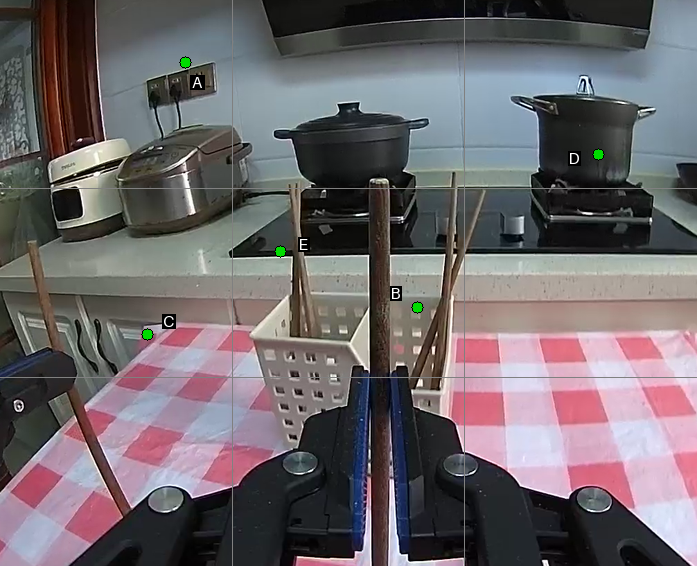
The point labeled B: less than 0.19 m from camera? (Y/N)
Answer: N.
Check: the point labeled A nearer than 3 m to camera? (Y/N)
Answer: Y.
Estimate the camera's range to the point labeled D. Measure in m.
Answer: 0.628 m.
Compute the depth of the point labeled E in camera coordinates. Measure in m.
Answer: 0.668 m.
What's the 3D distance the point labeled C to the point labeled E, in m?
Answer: 0.284 m.
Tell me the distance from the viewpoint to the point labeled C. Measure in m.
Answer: 0.690 m.
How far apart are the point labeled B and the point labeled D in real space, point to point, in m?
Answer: 0.518 m.
